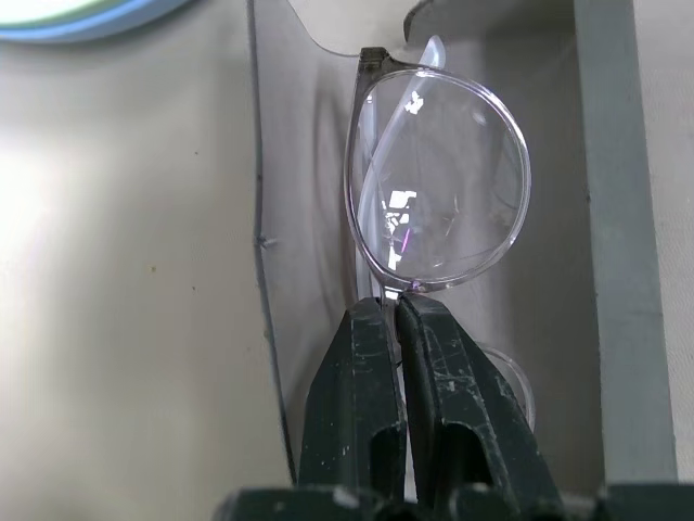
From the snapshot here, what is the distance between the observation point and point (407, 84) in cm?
12.0

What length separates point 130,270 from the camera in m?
0.144

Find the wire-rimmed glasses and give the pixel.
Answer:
(439, 180)

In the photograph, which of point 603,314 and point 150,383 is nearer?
point 603,314

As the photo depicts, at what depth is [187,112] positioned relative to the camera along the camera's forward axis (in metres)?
0.142

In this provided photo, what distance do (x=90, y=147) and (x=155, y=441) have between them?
4.03 inches

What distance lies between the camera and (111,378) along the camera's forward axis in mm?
142

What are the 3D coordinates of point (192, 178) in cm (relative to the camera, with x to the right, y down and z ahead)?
(-5.1, -2.8, 14.1)

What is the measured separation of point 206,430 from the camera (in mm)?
134

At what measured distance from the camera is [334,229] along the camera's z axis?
0.394 feet

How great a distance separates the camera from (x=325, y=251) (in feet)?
0.387

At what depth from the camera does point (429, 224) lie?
119 millimetres

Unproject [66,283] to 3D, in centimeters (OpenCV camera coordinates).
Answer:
(-9.7, 0.7, 14.7)

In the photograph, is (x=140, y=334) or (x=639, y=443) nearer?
(x=639, y=443)

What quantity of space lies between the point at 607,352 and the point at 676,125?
70 mm

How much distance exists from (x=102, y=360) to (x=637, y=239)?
160 millimetres

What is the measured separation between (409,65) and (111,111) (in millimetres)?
103

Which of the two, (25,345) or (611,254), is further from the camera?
(25,345)
